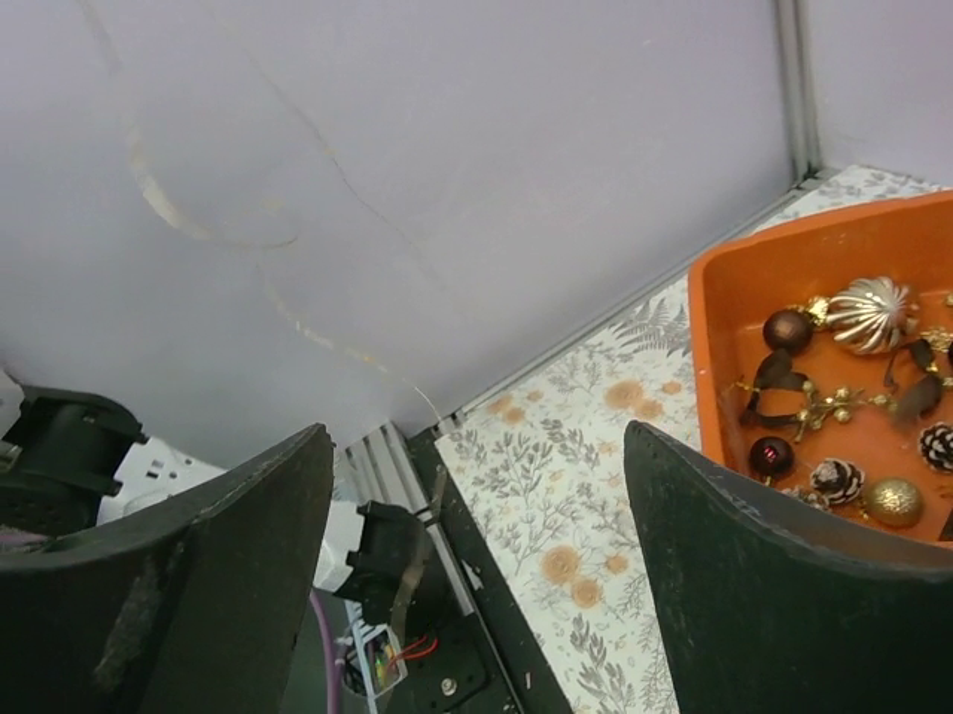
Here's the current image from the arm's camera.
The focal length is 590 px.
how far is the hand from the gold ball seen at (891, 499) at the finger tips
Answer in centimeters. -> 44.7 cm
